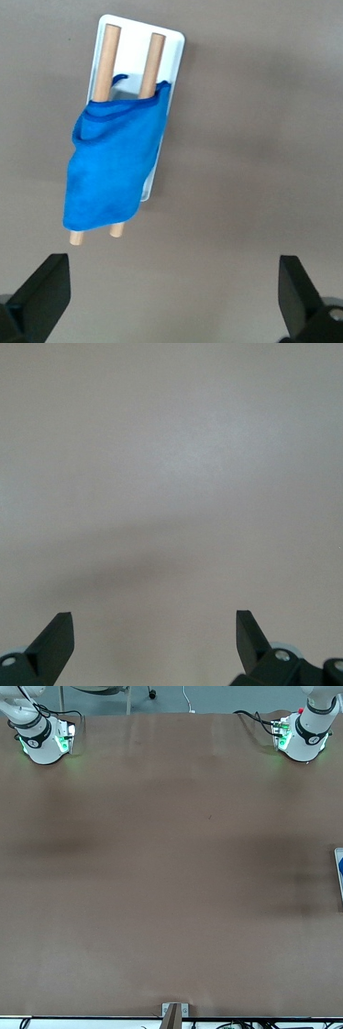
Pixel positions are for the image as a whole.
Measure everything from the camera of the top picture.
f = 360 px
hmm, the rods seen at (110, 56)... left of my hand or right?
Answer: left
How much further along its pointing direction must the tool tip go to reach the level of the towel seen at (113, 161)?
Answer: 7.9 in
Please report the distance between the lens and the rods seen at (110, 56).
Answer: 12.8 in
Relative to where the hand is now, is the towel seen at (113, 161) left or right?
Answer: left
